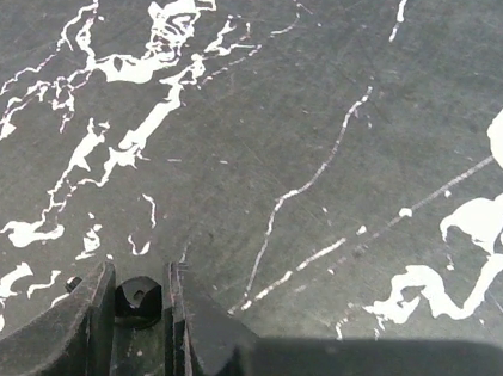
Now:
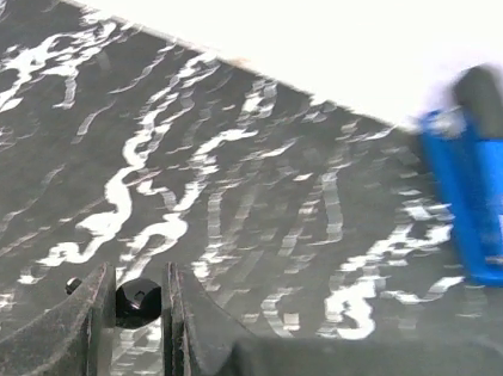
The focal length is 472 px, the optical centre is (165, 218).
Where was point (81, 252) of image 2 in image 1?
[456, 292]
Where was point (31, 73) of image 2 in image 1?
out of view
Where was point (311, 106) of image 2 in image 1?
out of view
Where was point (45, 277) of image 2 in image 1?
hidden
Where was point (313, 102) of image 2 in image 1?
out of view
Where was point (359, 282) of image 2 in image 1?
out of view
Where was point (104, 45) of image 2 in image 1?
out of view
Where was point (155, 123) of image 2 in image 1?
out of view
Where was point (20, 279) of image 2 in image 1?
hidden
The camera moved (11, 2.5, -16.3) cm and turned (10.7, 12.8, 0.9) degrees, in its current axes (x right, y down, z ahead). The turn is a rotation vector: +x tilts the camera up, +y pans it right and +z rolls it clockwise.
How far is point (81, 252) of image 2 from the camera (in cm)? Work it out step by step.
Same point in image 1: (456, 292)
Lens distortion: small
With the camera's turn undone = (456, 292) rotated by (-10.7, -12.8, -0.9) degrees = (337, 370)
Shift in x = 337 - 81 = 256 px
Pixels from centre = 337 - 165 = 172 px
Depth = (focal length * move right - pixels from centre * move ahead) / shift = (472 * 11 - 172 * (-16.3)) / 256 = (5192 - (-2803.6)) / 256 = 7995.6 / 256 = 31.2 cm
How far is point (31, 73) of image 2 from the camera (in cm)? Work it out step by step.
Same point in image 1: out of view, so can't triangulate
Estimated depth: about 40.5 cm
